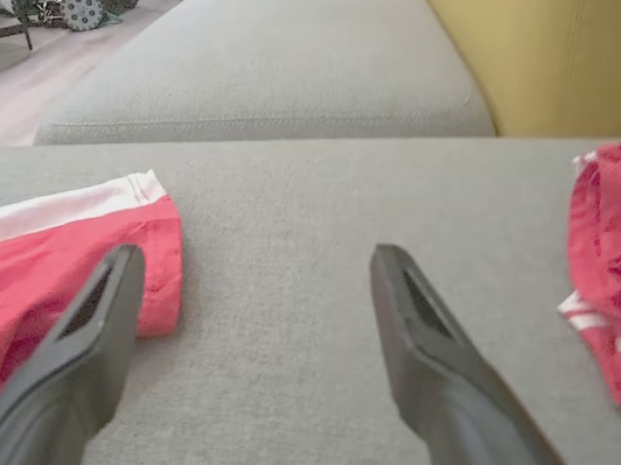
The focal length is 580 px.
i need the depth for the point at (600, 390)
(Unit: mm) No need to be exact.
Maybe 236 mm.
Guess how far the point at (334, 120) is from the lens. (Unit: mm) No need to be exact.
Roughly 637 mm.
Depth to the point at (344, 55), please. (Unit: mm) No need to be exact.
Approximately 739 mm.
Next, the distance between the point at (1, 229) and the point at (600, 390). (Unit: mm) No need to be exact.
About 309 mm, straight-line.
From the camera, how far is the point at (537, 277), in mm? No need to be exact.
Roughly 294 mm.
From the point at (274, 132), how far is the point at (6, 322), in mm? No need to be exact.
My estimate is 463 mm.
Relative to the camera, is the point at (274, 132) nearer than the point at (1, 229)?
No.
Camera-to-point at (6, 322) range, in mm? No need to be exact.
About 212 mm.
